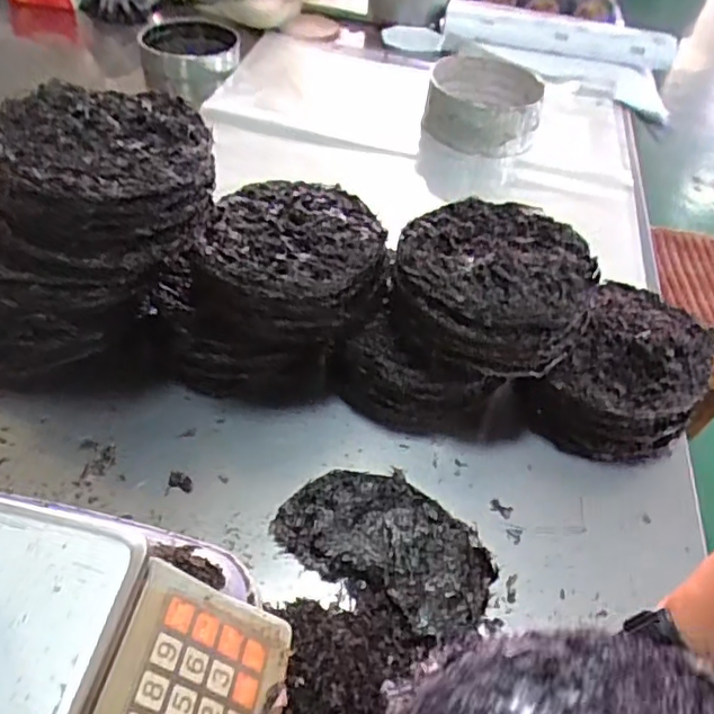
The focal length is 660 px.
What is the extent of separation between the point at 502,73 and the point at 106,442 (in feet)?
3.44

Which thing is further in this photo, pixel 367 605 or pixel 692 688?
pixel 367 605

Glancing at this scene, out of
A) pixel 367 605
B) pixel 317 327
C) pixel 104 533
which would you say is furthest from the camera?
pixel 317 327

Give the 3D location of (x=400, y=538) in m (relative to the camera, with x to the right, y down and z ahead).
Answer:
(0.040, 0.168, 0.609)

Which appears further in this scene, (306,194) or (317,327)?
(306,194)

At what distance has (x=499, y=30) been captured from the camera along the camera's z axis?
1642 millimetres

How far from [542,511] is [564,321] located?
0.19 metres

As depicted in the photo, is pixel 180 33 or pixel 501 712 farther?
pixel 180 33

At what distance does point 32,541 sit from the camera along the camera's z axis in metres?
0.31

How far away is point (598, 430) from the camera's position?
69.0cm

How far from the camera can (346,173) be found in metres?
1.16

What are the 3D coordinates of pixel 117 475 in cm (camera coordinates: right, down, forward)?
(-23.3, 11.6, 64.1)

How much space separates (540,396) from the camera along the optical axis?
0.71 meters

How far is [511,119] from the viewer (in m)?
1.16

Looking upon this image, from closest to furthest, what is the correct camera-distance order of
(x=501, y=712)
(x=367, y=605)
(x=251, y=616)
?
(x=501, y=712), (x=251, y=616), (x=367, y=605)

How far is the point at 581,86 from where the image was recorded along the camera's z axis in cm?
142.2

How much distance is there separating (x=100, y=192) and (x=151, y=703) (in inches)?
15.99

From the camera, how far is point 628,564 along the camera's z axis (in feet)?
2.11

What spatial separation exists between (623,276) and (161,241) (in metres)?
0.85

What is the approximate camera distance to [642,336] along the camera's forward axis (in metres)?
0.72

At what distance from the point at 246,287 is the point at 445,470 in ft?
0.91

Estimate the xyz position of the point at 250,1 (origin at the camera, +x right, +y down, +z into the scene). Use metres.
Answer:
(-0.222, -0.741, 1.372)

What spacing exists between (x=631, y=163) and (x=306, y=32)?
0.73 m
